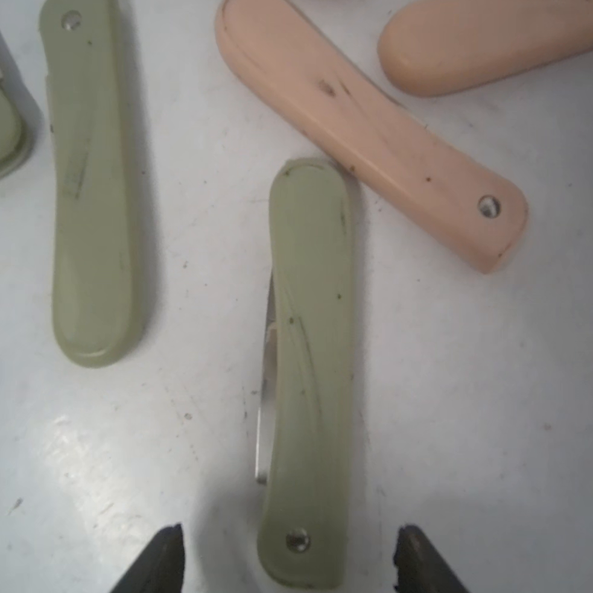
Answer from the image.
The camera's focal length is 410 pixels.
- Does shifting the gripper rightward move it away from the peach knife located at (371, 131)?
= nope
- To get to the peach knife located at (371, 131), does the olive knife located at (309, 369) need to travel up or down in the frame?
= up
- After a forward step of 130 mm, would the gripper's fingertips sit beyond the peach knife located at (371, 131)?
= yep
